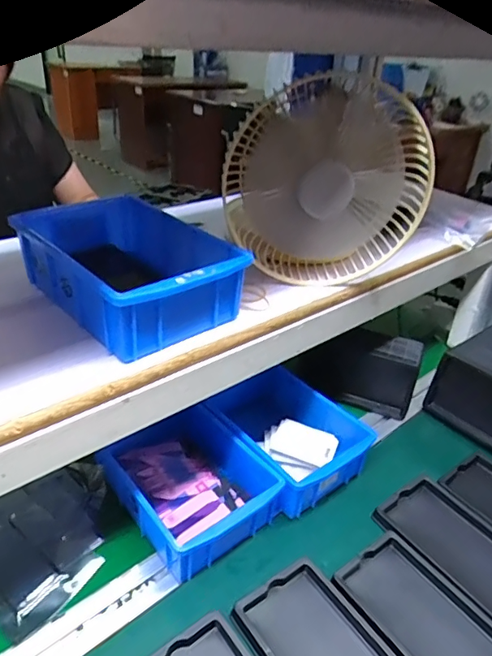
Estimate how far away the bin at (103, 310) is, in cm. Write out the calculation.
Opposite edges: (10, 216), (231, 321)
Real size ≈ 22.1 cm
Size in the image = √((231 − 10)² + (321 − 216)²) = 245 px
Focal length ≈ 490 px
Distance from the camera = focal length × real size ÷ size in the image = 490 × 22.1 ÷ 245 = 44.2 cm
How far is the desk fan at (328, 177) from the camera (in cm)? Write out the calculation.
Opposite edges: (331, 70), (331, 285)
Real size ≈ 21.8 cm
Size in the image = 285 − 70 = 215 px
Distance from the camera = focal length × real size ÷ size in the image = 490 × 21.8 ÷ 215 = 49.7 cm
